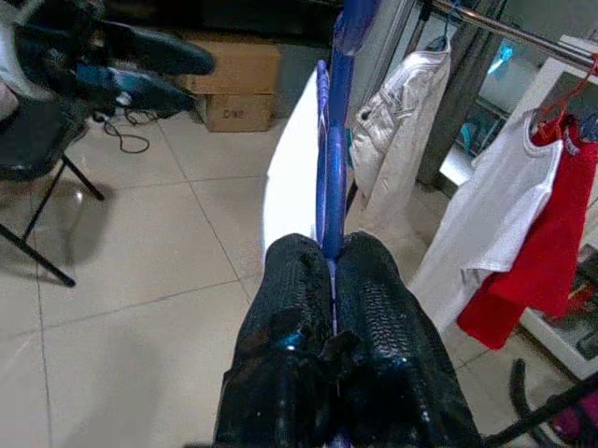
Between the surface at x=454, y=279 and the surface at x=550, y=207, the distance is 0.220 meters.
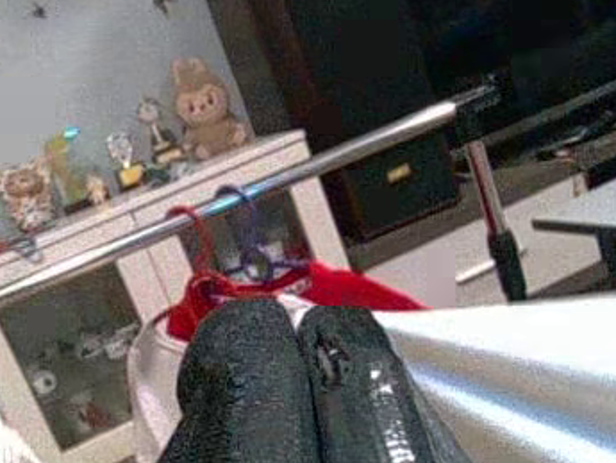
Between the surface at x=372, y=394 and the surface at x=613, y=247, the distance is 0.899 meters.
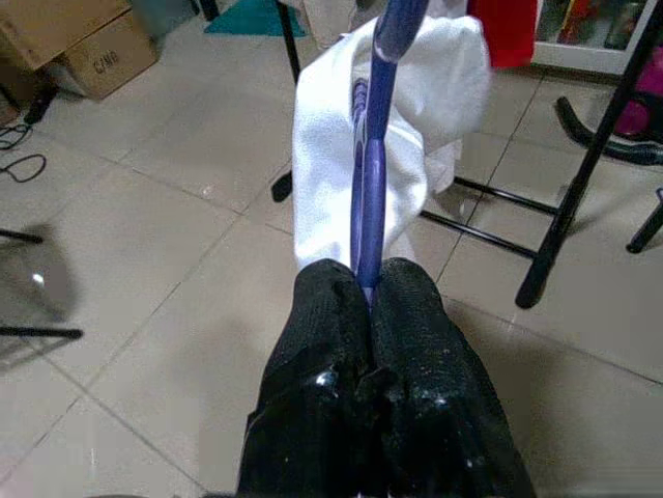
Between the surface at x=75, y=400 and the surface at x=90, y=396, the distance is 0.036 meters.
